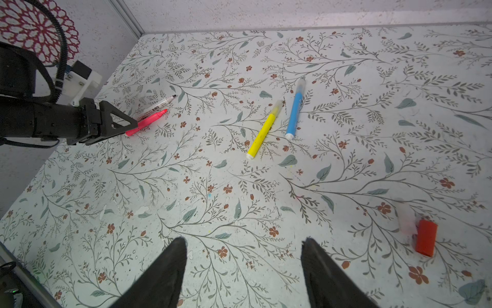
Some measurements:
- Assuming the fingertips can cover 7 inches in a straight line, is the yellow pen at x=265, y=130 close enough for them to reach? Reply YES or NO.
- NO
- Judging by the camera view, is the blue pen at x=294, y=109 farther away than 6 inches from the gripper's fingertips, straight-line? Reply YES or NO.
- YES
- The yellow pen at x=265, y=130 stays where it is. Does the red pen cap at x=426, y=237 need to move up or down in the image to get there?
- Up
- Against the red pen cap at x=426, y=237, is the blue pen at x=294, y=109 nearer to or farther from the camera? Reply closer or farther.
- Farther
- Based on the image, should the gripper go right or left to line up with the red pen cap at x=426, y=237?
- Right
